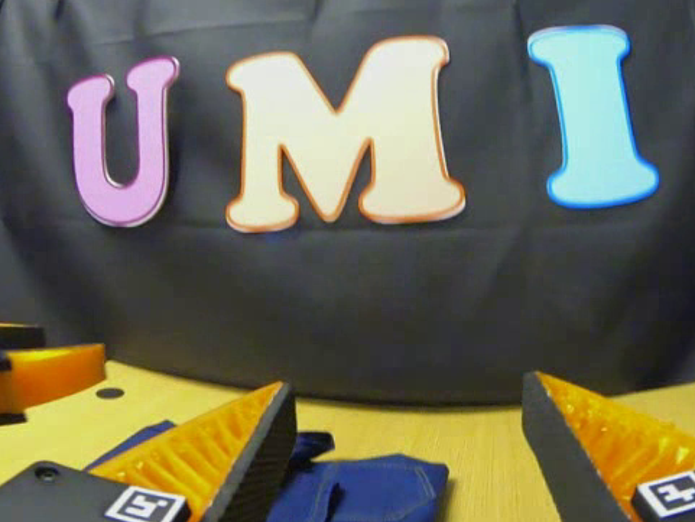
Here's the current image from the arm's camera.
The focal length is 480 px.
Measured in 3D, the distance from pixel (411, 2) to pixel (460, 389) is 710 mm.
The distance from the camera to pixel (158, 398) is 778 mm.
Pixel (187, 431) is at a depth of 117 mm.
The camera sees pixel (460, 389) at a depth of 683 mm.
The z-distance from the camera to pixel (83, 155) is 795 mm.
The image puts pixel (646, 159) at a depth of 553 mm.
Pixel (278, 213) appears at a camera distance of 706 mm.
